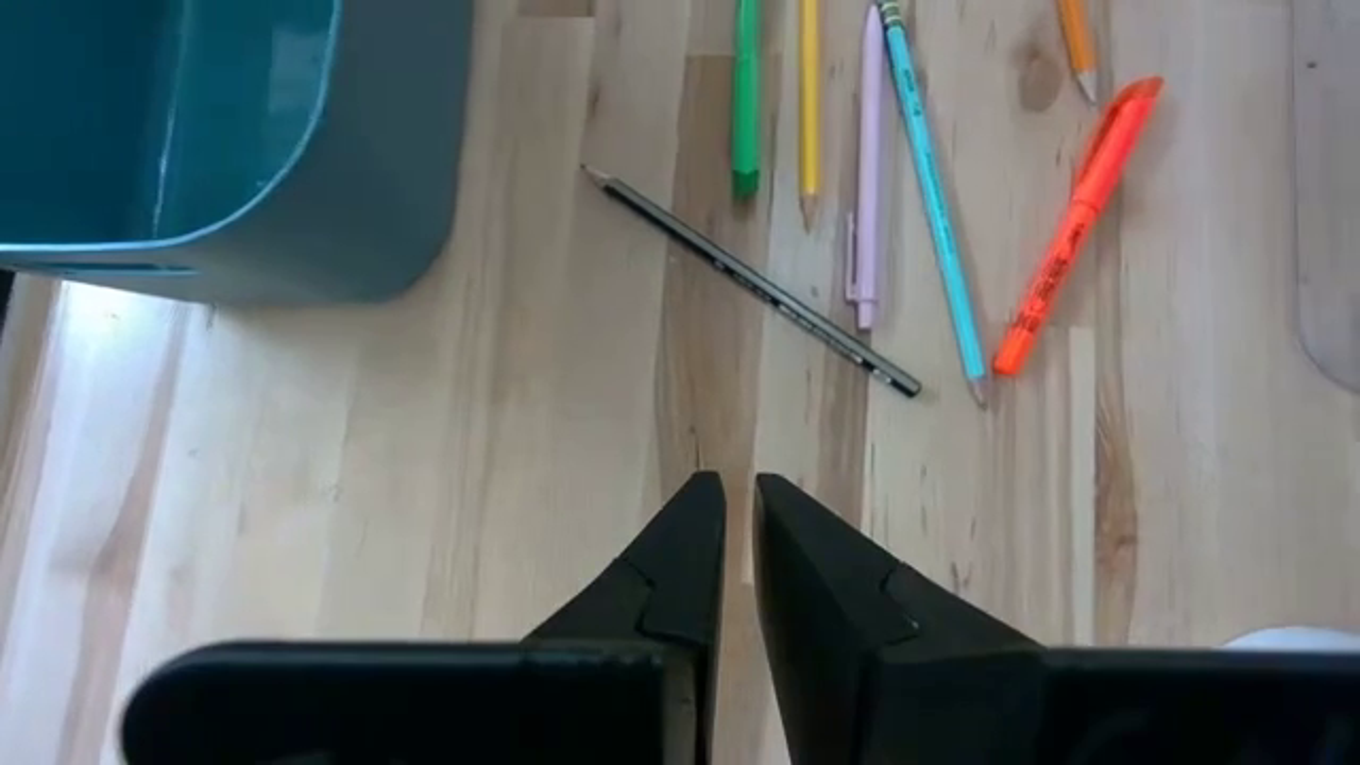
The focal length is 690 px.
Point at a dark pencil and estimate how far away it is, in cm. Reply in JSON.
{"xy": [757, 287], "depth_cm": 29.0}
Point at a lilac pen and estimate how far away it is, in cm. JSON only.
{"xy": [870, 173], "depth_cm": 29.0}
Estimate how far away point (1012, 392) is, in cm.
27.5
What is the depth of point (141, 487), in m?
0.310
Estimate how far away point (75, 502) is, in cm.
31.2
